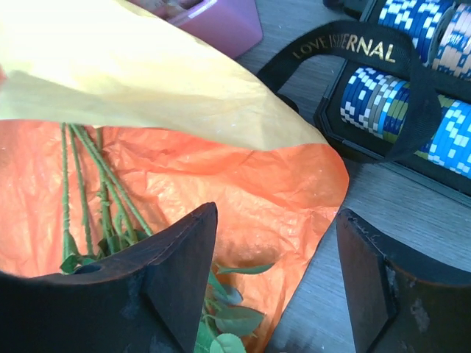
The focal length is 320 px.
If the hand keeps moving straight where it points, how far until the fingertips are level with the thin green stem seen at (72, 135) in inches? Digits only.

7.9

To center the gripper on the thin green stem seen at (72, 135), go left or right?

left

